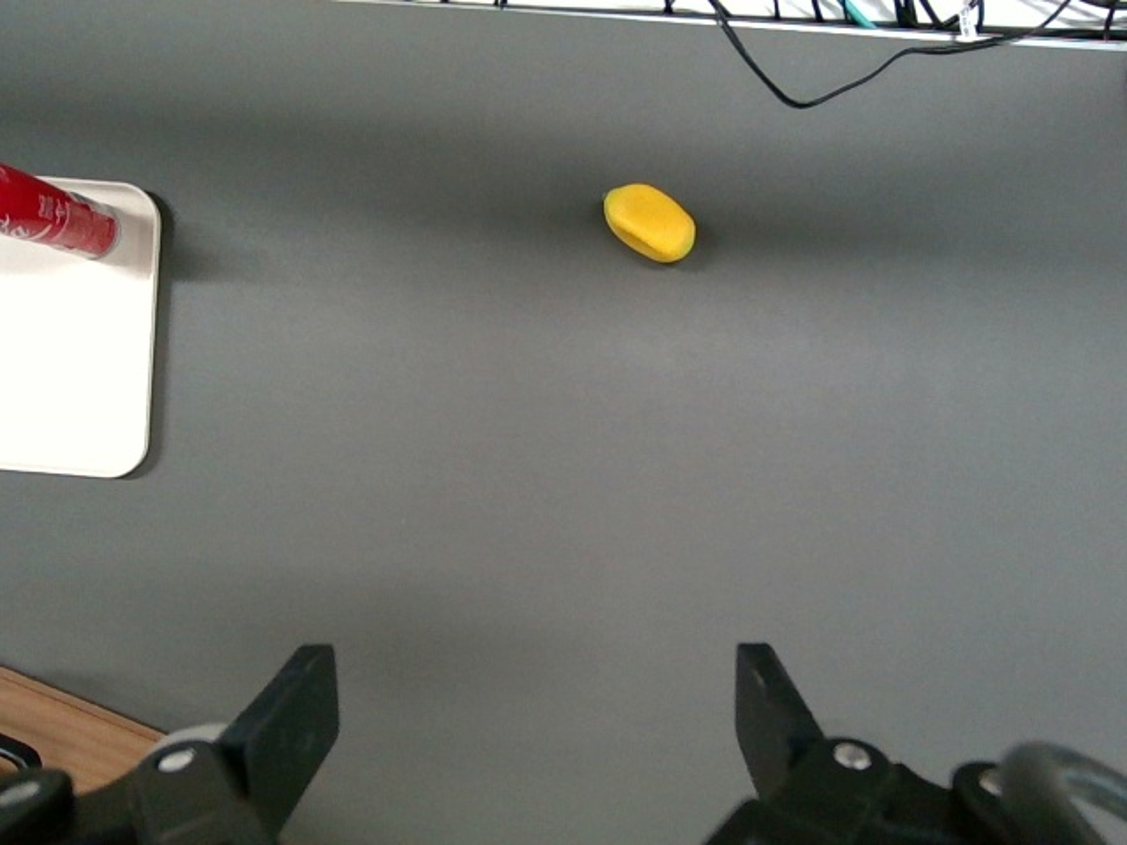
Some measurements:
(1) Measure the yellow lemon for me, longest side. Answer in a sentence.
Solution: It's about 7.7 centimetres long.
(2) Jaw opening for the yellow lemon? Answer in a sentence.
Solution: I'd put it at 5.2 centimetres.
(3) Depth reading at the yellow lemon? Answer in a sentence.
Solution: The depth is 56.0 centimetres.
